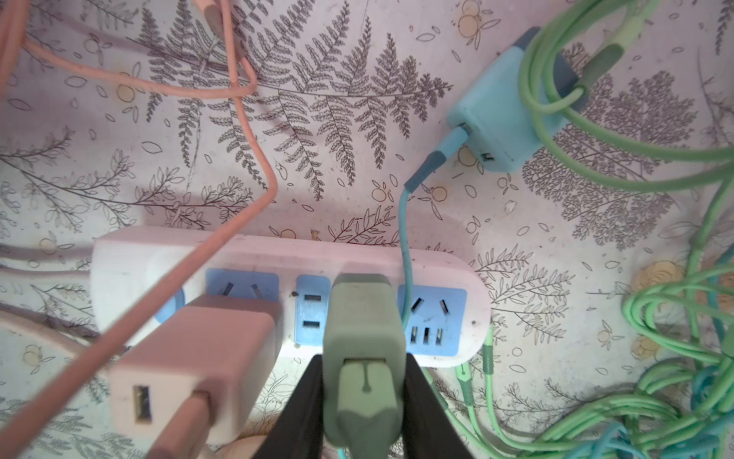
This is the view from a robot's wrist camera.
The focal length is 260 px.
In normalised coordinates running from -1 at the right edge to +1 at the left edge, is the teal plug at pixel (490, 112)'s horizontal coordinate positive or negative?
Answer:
negative
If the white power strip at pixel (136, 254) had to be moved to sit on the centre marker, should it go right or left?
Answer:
right
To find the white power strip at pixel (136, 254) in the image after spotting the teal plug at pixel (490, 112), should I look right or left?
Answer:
left
